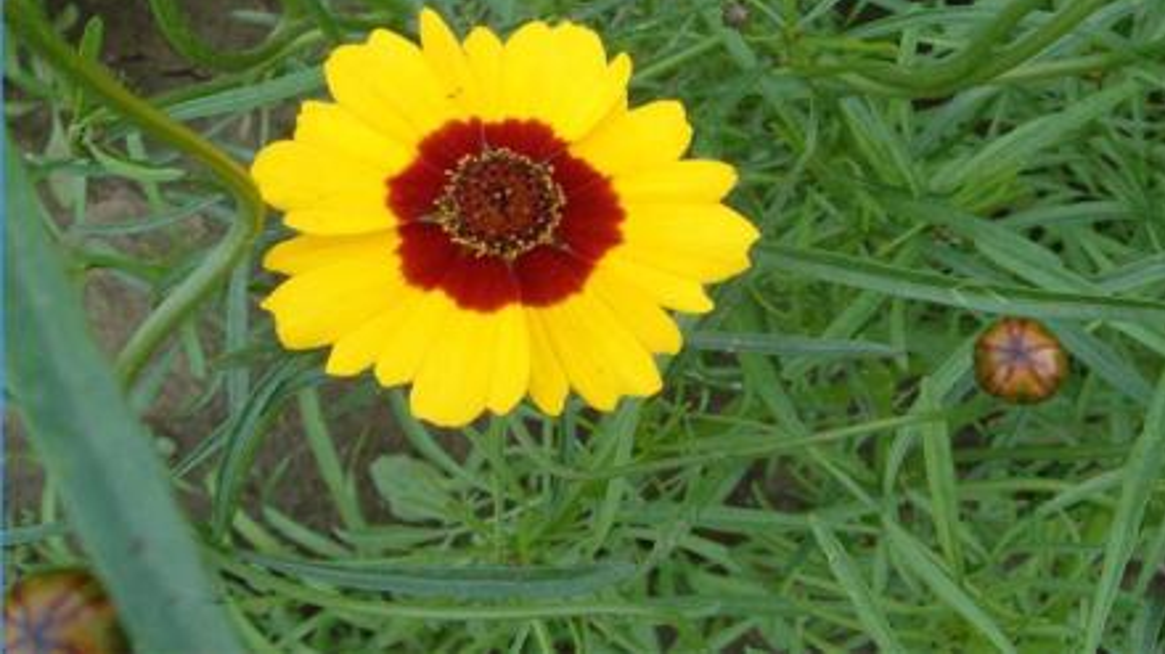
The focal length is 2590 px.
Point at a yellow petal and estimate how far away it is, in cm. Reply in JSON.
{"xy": [334, 300], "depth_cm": 19.3}
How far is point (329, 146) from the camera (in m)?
0.20
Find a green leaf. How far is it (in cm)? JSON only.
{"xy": [959, 287], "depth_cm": 20.6}
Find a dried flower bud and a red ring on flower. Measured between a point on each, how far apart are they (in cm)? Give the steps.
Dried flower bud: pixel (1020, 361), depth ≈ 21.6 cm
Red ring on flower: pixel (493, 271), depth ≈ 20.0 cm
Gap in the image plane ≈ 4.4 cm
Depth gap = 21.6 - 20.0 = 1.6 cm
Straight-line distance = sqrt(gap in the image plane^2 + depth gap^2) = sqrt(4.4^2 + 1.6^2) = 4.7 cm
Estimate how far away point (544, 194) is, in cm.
20.3
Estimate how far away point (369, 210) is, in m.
0.19
